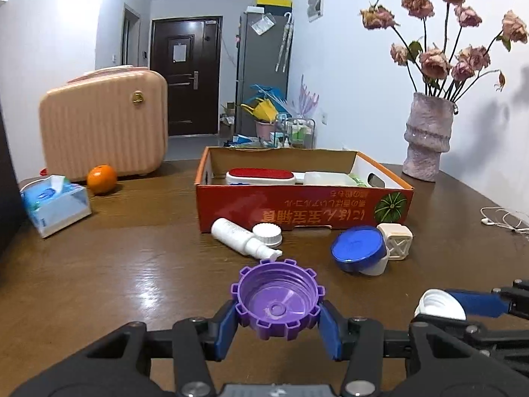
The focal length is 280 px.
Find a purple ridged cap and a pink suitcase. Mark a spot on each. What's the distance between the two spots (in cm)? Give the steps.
Purple ridged cap: pixel (277, 296), depth ≈ 15.3 cm
Pink suitcase: pixel (107, 116), depth ≈ 46.9 cm
Gap across the image ≈ 45.6 cm
Depth gap = 46.9 − 15.3 = 31.6 cm
Straight-line distance = √(gap across the image² + depth gap²) = √(45.6² + 31.6²) = 55.5 cm
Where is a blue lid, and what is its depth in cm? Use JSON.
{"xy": [356, 248], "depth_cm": 32.2}
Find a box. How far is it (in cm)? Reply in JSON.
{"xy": [287, 206], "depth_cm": 38.1}
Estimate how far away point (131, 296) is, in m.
0.267
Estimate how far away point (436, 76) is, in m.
0.462
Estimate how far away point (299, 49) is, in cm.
234.1
